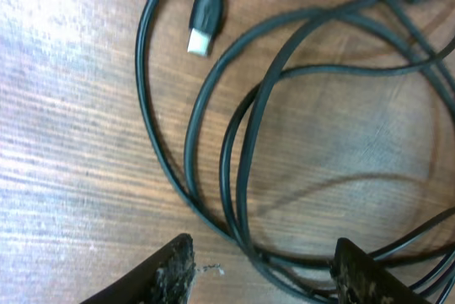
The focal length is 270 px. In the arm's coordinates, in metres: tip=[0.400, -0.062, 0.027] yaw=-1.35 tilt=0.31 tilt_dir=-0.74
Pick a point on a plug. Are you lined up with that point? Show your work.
Plug: at (204, 29)
Spot straight below the gripper: (246, 204)
Gap right in the picture ~ -0.016 m
Gap up in the picture ~ 0.074 m
Picture right, in the arm's axes = (cos(yaw), sin(yaw)) = (cos(-1.35), sin(-1.35)) = (0.219, -0.976)
Picture up, in the arm's axes = (-sin(yaw), cos(yaw)) = (0.976, 0.219)
Move = gap right * picture right + gap up * picture up = -0.016 * (0.219, -0.976) + 0.074 * (0.976, 0.219) = (0.069, 0.032) m
Goal = tip + move = (0.400, -0.062) + (0.069, 0.032) = (0.469, -0.030) m
Distance to move = sqrt(0.069**2 + 0.032**2) = 0.076 m
Lined up (within 0.02 m)? 0.076 >= 0.02, so no
